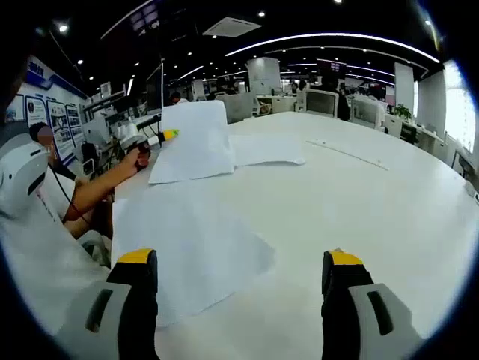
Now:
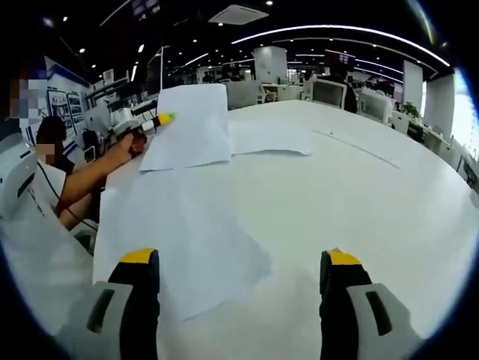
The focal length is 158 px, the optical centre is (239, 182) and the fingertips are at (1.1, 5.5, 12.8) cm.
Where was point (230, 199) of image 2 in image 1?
[236, 205]
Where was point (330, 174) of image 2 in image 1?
[324, 180]
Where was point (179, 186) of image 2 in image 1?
[189, 196]
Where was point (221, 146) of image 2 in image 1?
[223, 159]
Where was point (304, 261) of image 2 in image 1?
[305, 263]
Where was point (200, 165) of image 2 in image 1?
[205, 177]
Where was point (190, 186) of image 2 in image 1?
[198, 196]
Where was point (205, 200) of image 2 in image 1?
[213, 208]
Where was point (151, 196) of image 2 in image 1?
[163, 207]
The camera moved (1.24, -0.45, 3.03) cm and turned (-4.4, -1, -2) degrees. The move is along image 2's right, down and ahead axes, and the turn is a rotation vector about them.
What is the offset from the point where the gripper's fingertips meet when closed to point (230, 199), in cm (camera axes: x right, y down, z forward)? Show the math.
In image 1: (236, 205)
Lens distortion: small
Corrected for the turn = (236, 205) rotated by (4.4, 1, 2) degrees = (238, 193)
Shift in x = 238 - 230 = 8 px, too small to triangulate
Estimated depth ≈ 22.1 cm
Right of the camera = (x - centre x) · depth / focal length = (230 - 239) · 22.1 / 158 = -1.3 cm
Down from the camera = (y - centre y) · depth / focal length = (199 - 182) · 22.1 / 158 = 2.4 cm
Offset = (right, down, depth) - fingertips = (-1.3, 2.4, 22.1) - (1.1, 5.5, 12.8) = (-2.4, -3.1, 9.3) cm
Between the fingers? no
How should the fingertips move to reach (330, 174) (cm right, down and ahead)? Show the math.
In image 1: (324, 180)
Lens distortion: too large to triangulate
Estimated depth ≈ 24.7 cm
Right of the camera ≈ 16.1 cm
Down from the camera ≈ -1.4 cm
Offset = (right, down, depth) - fingertips = (16.1, -1.4, 24.7) - (1.1, 5.5, 12.8) = (15.0, -6.9, 11.9) cm
Between the fingers? no
